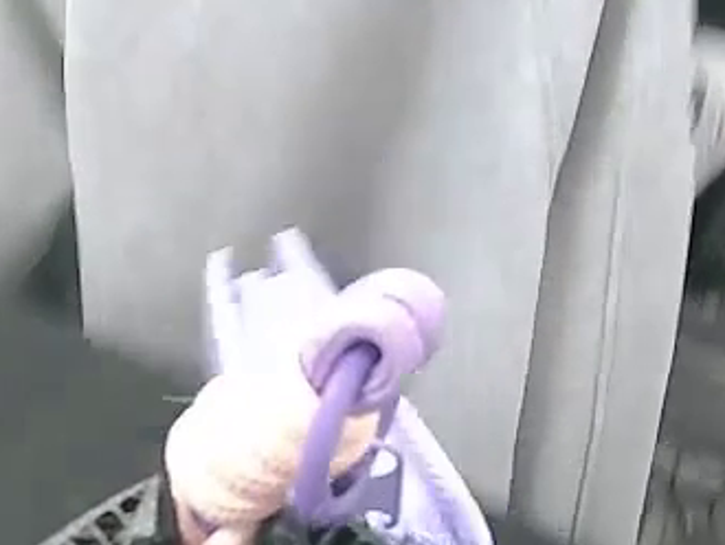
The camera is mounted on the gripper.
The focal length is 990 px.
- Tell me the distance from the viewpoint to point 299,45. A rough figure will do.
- I'd estimate 23in.
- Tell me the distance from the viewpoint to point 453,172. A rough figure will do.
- I'd estimate 23in.
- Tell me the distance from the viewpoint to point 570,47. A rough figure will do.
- I'd estimate 22in.
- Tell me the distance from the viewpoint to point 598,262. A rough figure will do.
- I'd estimate 24in.
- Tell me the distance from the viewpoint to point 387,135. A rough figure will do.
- I'd estimate 24in.
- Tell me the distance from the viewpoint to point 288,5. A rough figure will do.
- I'd estimate 22in.
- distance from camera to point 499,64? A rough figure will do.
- The depth is 22in.
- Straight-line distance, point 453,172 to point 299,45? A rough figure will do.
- That's roughly 5in.
